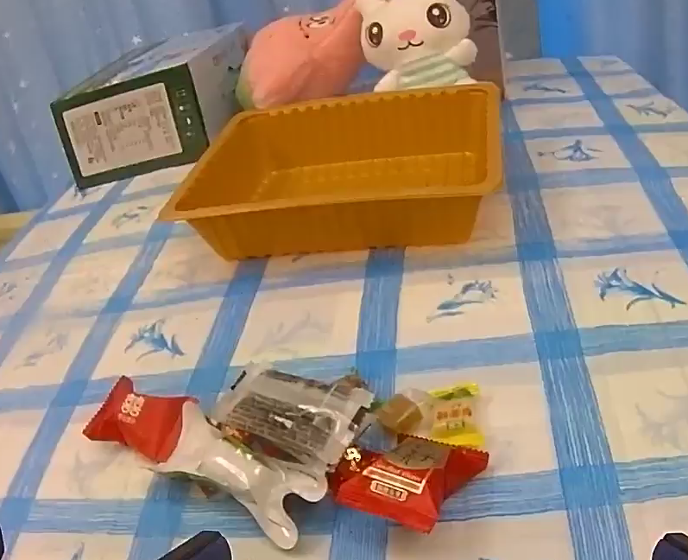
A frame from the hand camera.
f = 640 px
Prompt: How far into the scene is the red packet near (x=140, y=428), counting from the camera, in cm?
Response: The depth is 38.4 cm.

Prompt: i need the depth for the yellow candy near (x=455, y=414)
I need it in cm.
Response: Estimated at 34.6 cm.

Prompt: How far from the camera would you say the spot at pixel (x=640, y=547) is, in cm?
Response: I'd estimate 26.0 cm.

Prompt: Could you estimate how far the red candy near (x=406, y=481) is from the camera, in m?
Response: Estimated at 0.288 m.

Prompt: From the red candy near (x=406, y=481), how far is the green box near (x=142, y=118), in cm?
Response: Around 64.2 cm, point to point.

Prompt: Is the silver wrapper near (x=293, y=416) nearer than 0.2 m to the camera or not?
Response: no

